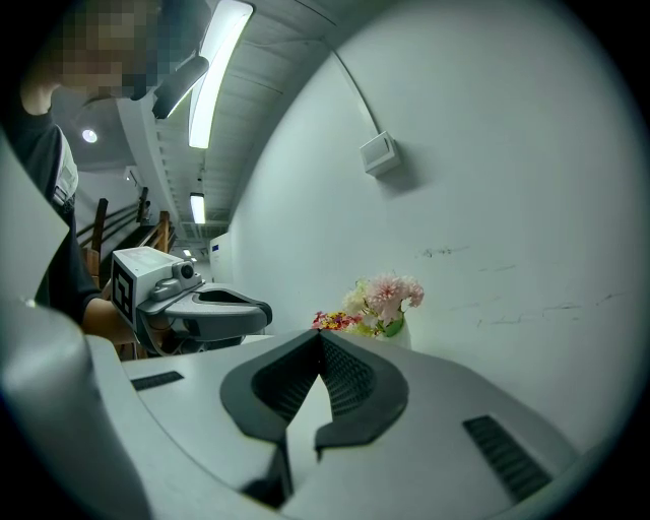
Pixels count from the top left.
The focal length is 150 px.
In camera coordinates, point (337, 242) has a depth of forty-nine centimetres.
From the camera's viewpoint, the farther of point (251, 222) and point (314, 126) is point (251, 222).
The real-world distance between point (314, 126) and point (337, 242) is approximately fifty-five centimetres.
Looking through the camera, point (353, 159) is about forty-two centimetres away.
